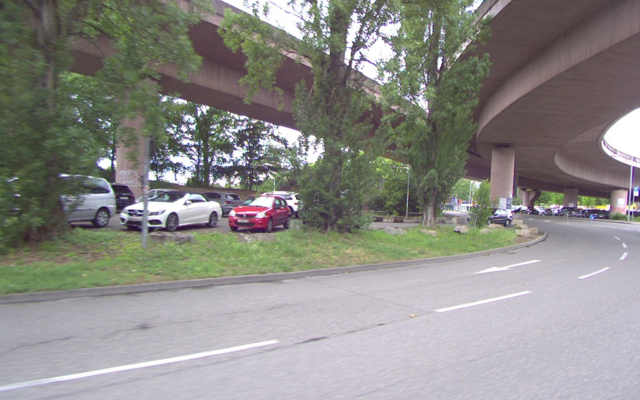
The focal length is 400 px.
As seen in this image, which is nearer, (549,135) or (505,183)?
(549,135)

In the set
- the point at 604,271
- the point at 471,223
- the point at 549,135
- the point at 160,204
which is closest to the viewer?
the point at 604,271

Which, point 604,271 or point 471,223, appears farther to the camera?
point 471,223

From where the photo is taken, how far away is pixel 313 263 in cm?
971

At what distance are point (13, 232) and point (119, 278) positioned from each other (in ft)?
11.6

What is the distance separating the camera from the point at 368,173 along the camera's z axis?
14.3 m

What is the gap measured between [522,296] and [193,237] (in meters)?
8.25

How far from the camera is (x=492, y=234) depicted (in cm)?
2051

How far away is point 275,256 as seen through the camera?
9998 millimetres

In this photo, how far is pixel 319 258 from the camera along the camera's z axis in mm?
10467

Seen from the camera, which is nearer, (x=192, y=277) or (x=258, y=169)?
(x=192, y=277)

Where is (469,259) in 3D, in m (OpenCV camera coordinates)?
(4.58, 1.75, 12.46)

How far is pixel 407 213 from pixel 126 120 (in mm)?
32373

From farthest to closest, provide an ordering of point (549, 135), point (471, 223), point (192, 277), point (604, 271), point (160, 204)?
point (549, 135), point (471, 223), point (160, 204), point (604, 271), point (192, 277)

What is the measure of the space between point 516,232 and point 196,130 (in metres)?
27.7

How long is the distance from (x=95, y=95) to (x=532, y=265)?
11.6 m

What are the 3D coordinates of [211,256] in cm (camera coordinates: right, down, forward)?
(-254, 129, 930)

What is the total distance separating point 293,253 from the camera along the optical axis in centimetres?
1013

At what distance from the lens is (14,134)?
26.5ft

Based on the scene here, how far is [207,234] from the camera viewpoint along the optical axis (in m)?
11.9

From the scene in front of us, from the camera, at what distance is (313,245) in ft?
38.2

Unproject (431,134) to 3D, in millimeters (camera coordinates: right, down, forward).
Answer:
(5679, -3213, 20763)

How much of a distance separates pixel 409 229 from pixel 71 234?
1271cm
